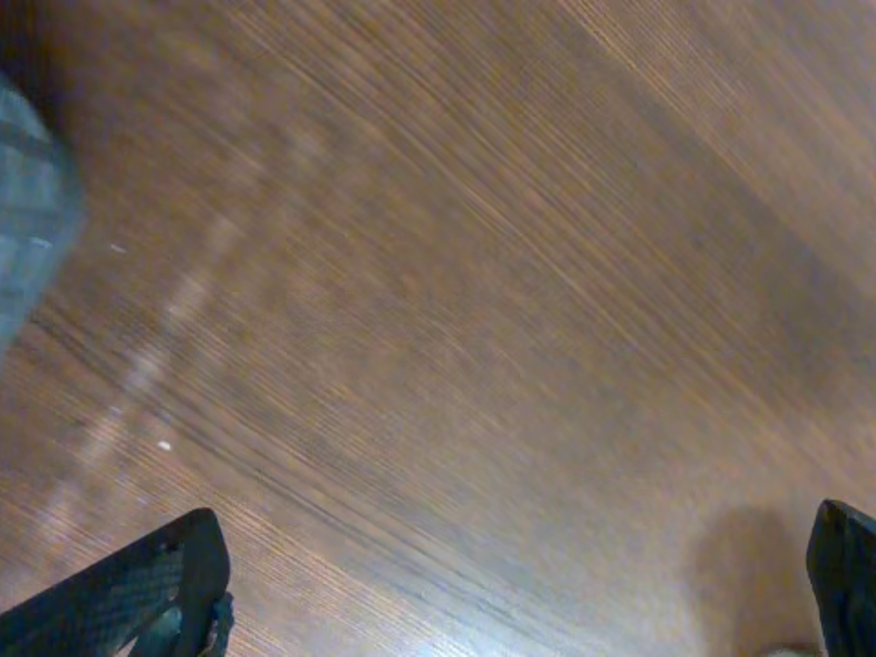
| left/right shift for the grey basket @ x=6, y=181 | Left: 15.8 cm. |
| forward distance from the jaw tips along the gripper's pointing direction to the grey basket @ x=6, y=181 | 11.0 cm. |
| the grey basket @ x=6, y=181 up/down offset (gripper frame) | Up: 3.4 cm. |
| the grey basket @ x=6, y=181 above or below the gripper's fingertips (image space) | Above. |
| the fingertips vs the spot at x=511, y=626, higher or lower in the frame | Higher. |
